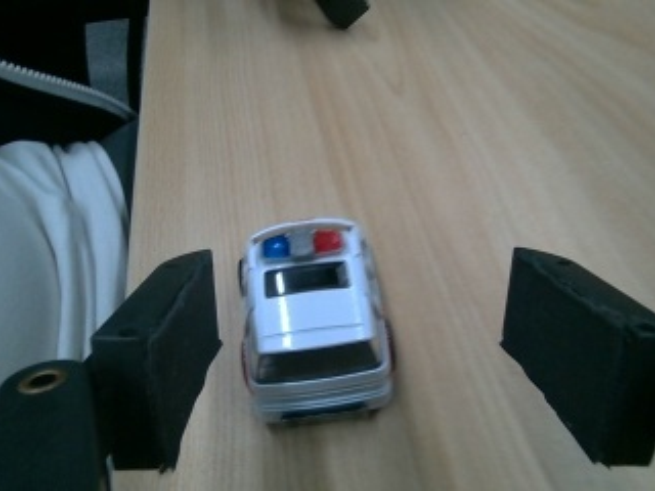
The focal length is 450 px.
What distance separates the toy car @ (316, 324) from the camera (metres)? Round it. about 0.11 metres
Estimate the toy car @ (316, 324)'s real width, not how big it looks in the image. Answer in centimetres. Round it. about 4 centimetres
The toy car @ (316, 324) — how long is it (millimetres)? about 52 millimetres
